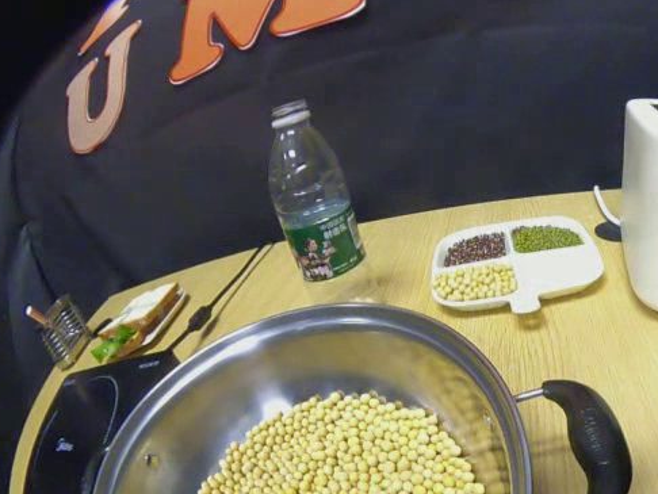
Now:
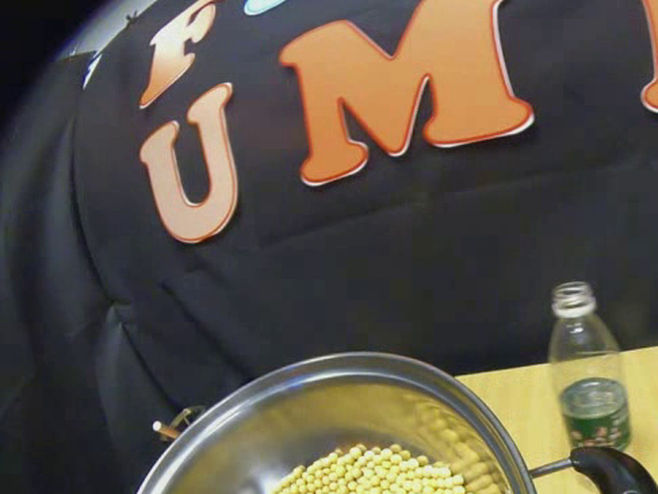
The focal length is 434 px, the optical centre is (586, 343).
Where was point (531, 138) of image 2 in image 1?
[363, 21]
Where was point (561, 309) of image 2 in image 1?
[275, 120]
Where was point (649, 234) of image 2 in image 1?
[471, 100]
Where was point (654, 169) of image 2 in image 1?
[481, 38]
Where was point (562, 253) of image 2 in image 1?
[386, 118]
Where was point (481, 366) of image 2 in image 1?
hidden
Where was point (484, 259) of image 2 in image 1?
hidden
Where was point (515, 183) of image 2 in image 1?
[344, 59]
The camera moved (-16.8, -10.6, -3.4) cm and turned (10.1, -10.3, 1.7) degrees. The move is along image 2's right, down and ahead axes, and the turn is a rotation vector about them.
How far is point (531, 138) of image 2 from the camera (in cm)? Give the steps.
Match in image 1: (363, 21)
Lens distortion: too large to triangulate
Depth ≈ 54.2 cm
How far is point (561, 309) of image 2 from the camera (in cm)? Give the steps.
Match in image 1: (275, 120)
Lens distortion: too large to triangulate
Depth ≈ 32.1 cm
